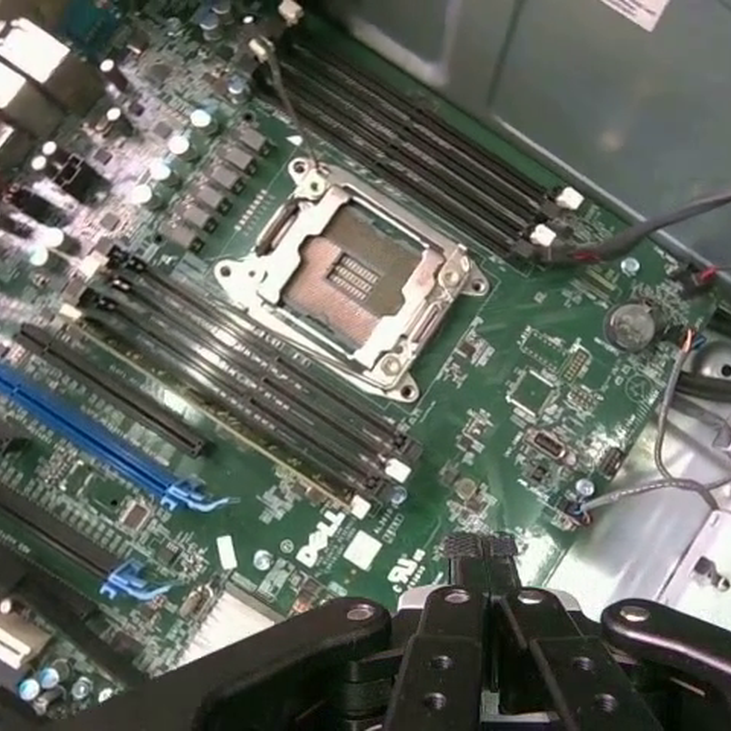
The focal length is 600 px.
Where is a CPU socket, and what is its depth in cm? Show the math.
Position in the image: (347, 274)
Endpoints: (268, 223), (433, 332)
Span in pixels = sqrt((433 - 268)^2 + (332 - 223)^2) = 198 px
True span ≈ 8.5 cm
Distance = focal length * true span / span in pixels = 600 * 8.5 / 198 = 25.8 cm
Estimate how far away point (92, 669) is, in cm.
24.6
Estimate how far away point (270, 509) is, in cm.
25.4
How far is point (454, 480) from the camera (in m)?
0.260
